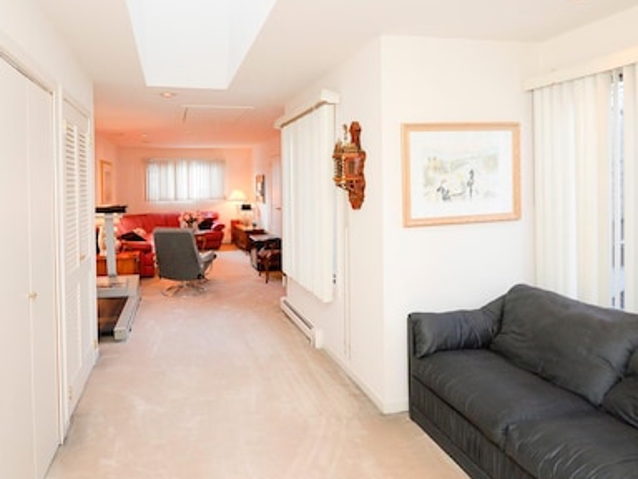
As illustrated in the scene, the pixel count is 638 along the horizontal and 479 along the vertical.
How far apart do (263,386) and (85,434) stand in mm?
1203

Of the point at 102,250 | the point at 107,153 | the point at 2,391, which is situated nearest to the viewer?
the point at 2,391

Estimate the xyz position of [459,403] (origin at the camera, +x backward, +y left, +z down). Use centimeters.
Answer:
(-268, -70, 81)

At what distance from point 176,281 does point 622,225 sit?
6.38 meters

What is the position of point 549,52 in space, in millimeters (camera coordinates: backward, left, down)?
(-3448, -1526, -1239)

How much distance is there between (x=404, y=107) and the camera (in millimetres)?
3347

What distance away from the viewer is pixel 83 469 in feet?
9.26

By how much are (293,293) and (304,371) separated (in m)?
1.73

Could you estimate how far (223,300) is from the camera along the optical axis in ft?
22.6

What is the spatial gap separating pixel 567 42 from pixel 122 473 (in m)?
3.56

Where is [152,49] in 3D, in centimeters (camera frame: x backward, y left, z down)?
(-416, 130, -149)

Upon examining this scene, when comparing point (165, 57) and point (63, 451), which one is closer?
point (63, 451)

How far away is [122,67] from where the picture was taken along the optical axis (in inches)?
156

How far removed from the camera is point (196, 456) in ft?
9.67

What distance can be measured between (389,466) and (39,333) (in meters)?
1.88

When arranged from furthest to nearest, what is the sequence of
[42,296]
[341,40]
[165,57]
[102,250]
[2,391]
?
[102,250] → [165,57] → [341,40] → [42,296] → [2,391]

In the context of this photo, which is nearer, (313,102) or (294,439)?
(294,439)

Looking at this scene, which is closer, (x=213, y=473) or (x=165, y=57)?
(x=213, y=473)

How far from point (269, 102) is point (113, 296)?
116 inches

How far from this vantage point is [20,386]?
232 cm

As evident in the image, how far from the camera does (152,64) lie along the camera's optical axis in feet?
13.9

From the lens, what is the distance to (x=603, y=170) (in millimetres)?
3069

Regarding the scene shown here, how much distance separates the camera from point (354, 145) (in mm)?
3675
